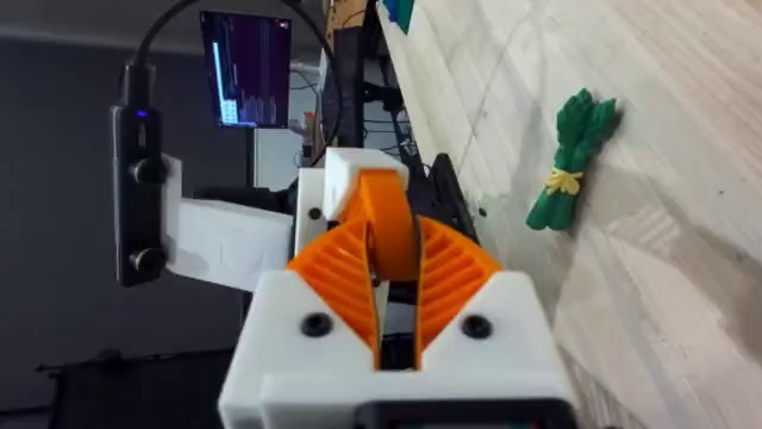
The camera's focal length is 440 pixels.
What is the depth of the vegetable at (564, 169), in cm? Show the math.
Physical size ≈ 9.7 cm
Opposite edges: (537, 229), (596, 99)
Apparent size = √((596 - 537)² + (229 - 99)²) = 143 px
Distance from the camera = focal length × physical size / apparent size = 440 × 9.7 / 143 = 29.8 cm
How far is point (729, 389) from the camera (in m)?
0.214
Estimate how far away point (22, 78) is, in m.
2.128
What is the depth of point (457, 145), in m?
0.498
